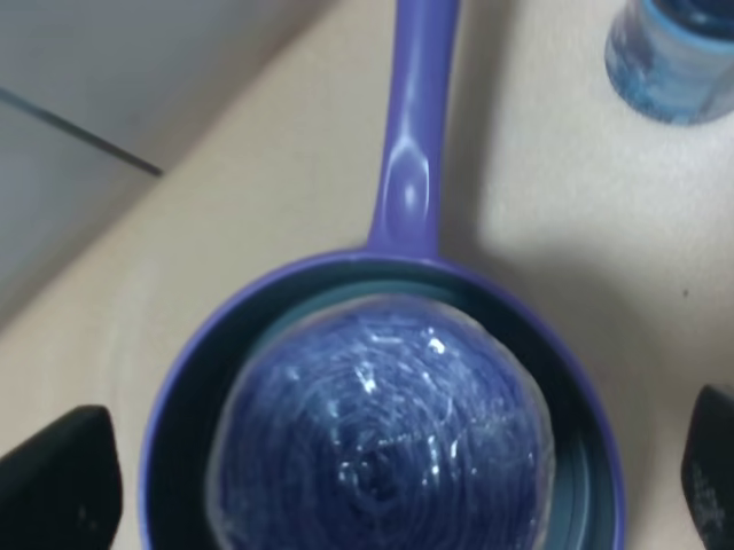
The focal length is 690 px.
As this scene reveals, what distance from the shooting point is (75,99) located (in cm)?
22.7

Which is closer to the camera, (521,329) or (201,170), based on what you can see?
(521,329)

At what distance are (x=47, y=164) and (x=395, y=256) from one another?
4.91 inches

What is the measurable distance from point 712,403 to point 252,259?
174 millimetres

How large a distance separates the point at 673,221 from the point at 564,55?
0.220 ft

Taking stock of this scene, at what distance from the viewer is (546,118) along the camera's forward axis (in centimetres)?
23.9

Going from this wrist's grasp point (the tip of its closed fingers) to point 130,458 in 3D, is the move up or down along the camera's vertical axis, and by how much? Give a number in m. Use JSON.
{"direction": "down", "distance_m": 0.036}

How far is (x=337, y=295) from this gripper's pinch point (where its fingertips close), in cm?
11.9

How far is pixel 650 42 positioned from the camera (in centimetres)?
19.2

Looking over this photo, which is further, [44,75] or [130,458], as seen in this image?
[130,458]

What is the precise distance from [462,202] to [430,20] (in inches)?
2.62

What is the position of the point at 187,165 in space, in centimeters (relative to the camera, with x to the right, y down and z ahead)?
(-7.0, -4.3, 26.3)

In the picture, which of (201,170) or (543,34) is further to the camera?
(201,170)

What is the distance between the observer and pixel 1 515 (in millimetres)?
87

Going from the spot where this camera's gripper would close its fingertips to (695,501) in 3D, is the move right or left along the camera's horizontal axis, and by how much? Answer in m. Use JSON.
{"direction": "right", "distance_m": 0.052}

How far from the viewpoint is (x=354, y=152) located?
0.825ft

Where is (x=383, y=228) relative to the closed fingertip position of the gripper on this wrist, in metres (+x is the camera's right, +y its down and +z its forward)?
(0.000, -0.045, 0.082)

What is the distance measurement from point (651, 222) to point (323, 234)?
0.111 metres

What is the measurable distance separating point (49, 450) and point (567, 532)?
0.162m

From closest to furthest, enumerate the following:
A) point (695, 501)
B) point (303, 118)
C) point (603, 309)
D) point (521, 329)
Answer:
point (695, 501), point (521, 329), point (603, 309), point (303, 118)

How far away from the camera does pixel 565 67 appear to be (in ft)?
0.784

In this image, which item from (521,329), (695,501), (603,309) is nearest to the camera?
(695,501)

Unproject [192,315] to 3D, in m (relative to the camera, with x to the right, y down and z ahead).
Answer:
(-0.067, 0.013, 0.258)

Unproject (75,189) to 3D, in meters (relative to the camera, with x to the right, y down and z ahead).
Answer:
(-0.108, -0.032, 0.254)

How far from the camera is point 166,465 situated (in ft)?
0.734

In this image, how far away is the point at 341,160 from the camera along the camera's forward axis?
0.252m

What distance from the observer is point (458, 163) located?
0.243 m
